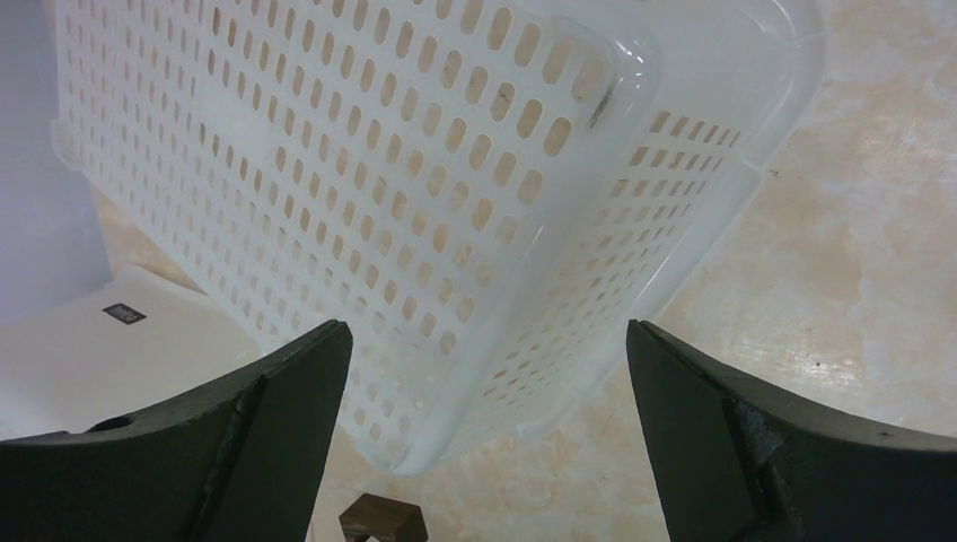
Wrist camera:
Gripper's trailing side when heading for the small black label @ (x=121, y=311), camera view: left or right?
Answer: right
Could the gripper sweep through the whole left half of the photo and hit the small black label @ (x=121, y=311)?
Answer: yes
